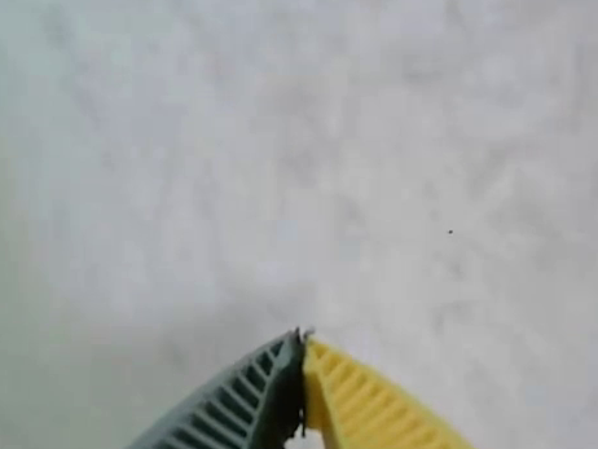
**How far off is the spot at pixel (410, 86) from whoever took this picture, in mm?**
~155 mm

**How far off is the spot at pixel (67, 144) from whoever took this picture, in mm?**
~160 mm

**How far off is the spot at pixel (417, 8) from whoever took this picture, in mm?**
~159 mm

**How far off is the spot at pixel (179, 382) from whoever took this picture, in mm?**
~143 mm

